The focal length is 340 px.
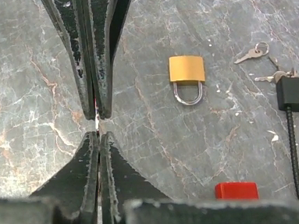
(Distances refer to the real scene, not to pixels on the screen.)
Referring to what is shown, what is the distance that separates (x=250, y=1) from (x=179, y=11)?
0.09 m

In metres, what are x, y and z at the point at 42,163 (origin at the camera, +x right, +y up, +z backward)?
(-0.104, -0.050, -0.319)

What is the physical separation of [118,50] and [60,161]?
14.4cm

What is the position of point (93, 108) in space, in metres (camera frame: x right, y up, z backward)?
(-0.025, 0.001, -0.146)

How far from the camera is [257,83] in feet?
1.24

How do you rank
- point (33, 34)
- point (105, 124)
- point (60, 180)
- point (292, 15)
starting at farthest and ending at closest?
point (292, 15)
point (33, 34)
point (105, 124)
point (60, 180)

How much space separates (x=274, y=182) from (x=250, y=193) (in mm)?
39

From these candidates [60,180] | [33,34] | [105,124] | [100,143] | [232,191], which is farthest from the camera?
[33,34]

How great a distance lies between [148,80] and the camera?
371mm

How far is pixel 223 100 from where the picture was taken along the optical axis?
14.40 inches

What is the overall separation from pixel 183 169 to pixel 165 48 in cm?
14.4

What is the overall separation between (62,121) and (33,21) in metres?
0.14

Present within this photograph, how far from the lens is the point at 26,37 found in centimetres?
38.6

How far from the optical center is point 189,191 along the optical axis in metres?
0.32

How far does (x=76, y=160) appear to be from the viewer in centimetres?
10.6

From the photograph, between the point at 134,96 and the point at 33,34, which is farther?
the point at 33,34

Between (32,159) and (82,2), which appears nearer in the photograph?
(82,2)

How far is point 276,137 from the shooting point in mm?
351

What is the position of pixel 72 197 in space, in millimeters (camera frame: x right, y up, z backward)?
(-18, -20, -77)

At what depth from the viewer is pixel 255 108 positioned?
0.36 m

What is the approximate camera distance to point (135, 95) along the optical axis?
0.36 meters

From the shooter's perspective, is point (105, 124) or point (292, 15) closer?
point (105, 124)

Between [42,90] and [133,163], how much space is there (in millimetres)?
127
